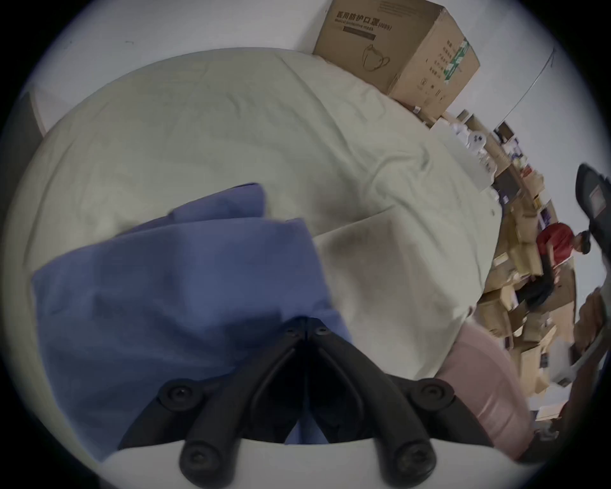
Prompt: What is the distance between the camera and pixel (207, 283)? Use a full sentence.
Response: From the lens, pixel (207, 283) is about 10.1 centimetres away.

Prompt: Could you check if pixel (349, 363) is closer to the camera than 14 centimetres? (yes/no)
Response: Yes.

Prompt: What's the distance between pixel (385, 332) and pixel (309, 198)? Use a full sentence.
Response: As the crow flies, pixel (385, 332) to pixel (309, 198) is 13.5 centimetres.

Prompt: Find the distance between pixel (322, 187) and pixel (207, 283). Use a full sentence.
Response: Pixel (322, 187) and pixel (207, 283) sit about 12.9 centimetres from each other.

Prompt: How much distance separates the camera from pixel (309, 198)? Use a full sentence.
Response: The distance between the camera and pixel (309, 198) comes out to 15.7 centimetres.

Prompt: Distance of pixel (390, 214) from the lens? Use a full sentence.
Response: The picture puts pixel (390, 214) at a depth of 18.1 centimetres.

